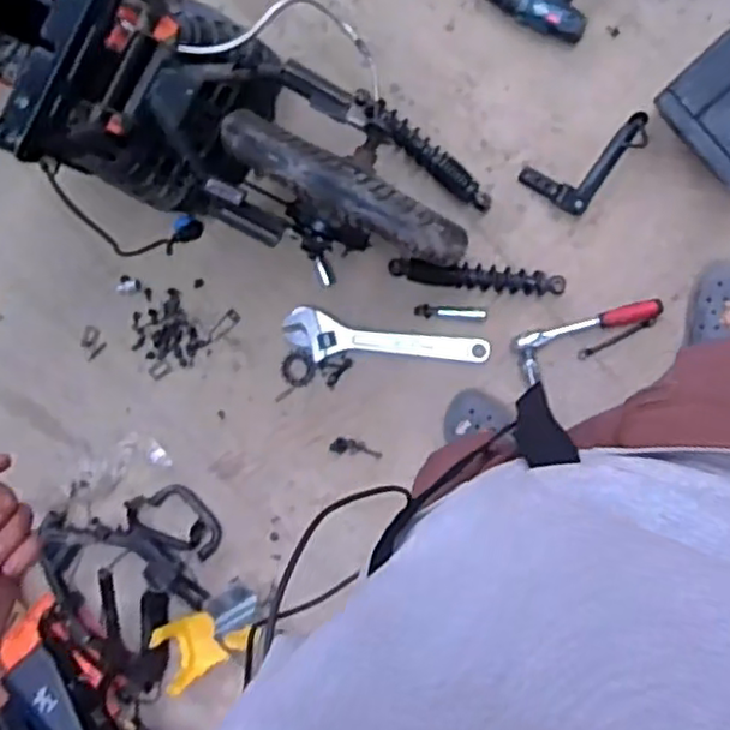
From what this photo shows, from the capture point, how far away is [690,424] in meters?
0.635

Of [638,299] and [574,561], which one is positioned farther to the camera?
[638,299]

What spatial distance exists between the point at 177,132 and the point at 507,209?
51.7 centimetres

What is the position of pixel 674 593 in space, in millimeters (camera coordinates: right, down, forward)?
(119, 88, 313)

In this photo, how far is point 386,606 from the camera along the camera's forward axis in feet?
1.379

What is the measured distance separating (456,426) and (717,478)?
2.700 feet

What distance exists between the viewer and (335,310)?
53.67 inches

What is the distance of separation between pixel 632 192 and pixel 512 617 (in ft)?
3.352

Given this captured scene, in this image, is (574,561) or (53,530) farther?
(53,530)

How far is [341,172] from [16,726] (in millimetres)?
673

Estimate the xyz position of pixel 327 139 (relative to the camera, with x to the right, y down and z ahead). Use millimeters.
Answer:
(-63, -382, 1369)

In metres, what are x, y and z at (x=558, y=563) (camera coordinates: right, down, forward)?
(0.084, 0.085, 0.356)

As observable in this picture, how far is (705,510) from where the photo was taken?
0.429 meters

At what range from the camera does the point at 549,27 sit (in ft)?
3.999

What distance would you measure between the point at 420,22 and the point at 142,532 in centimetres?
97.1

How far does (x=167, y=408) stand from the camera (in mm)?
1457

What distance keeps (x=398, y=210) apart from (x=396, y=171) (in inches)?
13.09

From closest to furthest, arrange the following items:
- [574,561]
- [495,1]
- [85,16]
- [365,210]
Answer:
[574,561] → [85,16] → [365,210] → [495,1]

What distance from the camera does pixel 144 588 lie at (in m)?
1.471

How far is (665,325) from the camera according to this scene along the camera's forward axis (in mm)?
1233

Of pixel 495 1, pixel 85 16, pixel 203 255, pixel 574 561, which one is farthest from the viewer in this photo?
pixel 203 255

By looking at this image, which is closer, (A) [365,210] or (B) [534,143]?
(A) [365,210]

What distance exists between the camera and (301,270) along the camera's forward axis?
1.352 meters
